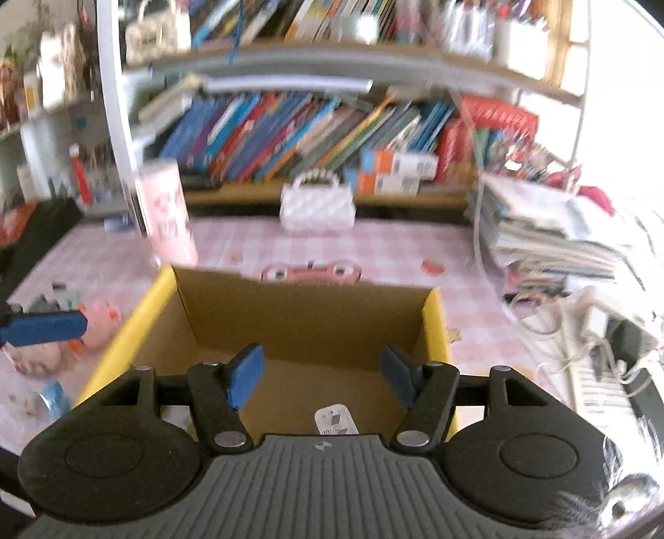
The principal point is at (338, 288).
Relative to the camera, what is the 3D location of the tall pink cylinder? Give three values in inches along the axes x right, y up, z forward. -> (-8.2, 4.2, 13.9)
